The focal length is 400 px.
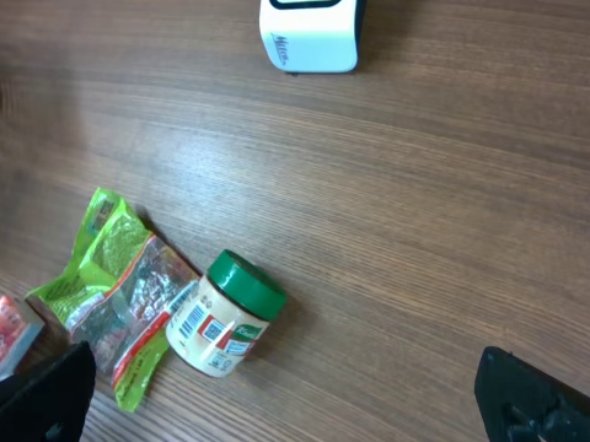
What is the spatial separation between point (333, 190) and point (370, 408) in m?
0.183

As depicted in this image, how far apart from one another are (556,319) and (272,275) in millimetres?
222

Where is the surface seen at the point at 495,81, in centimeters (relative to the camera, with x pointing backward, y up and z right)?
(-34.9, 12.1, 17.5)

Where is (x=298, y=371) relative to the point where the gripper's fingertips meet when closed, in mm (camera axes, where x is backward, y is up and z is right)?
(-237, -91, 5)

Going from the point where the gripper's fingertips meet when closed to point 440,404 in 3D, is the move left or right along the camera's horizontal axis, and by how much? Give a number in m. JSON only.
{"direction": "right", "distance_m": 0.110}

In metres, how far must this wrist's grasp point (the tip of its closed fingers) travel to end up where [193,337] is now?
0.219

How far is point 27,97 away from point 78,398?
22.70 inches

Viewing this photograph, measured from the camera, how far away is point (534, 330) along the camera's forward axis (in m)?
0.292

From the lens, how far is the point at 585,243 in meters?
0.297

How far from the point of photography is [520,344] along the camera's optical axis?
292 mm

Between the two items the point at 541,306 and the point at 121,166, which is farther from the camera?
the point at 121,166

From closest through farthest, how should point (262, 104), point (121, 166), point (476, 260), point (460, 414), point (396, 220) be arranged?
point (460, 414) < point (476, 260) < point (396, 220) < point (262, 104) < point (121, 166)

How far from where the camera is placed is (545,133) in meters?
0.326

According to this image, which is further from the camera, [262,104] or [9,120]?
[9,120]

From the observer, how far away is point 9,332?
397 mm

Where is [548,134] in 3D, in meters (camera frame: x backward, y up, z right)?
(-0.325, 0.070, 0.205)

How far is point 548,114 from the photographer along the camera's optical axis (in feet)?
1.079

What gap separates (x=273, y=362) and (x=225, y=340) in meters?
0.062

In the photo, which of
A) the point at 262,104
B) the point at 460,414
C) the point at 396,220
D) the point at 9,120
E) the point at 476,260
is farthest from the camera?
the point at 9,120

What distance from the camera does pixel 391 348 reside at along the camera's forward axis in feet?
1.038

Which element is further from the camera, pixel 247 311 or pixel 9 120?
pixel 9 120

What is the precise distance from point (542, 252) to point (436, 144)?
0.119 m

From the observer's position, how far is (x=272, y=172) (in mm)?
388

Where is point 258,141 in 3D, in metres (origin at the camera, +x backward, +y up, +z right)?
(-0.401, 0.080, -0.037)

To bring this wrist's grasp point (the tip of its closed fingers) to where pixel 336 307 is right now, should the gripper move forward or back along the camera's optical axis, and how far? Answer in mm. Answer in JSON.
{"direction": "forward", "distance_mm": 242}

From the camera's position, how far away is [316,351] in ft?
1.089
